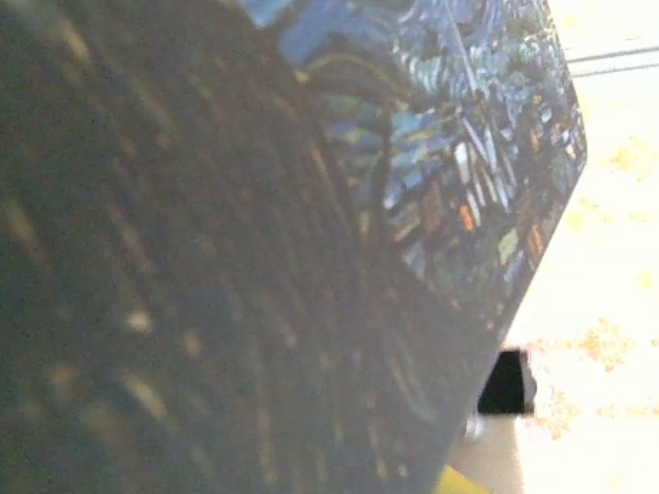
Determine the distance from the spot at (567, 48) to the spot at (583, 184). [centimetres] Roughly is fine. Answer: 17
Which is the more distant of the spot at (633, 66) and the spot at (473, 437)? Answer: spot at (633, 66)
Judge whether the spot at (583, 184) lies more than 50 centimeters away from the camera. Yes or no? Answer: Yes.
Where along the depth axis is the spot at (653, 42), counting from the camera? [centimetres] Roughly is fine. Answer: 69
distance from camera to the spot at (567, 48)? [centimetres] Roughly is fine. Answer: 71
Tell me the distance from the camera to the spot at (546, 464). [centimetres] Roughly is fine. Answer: 63
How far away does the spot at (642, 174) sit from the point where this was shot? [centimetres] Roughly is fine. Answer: 69
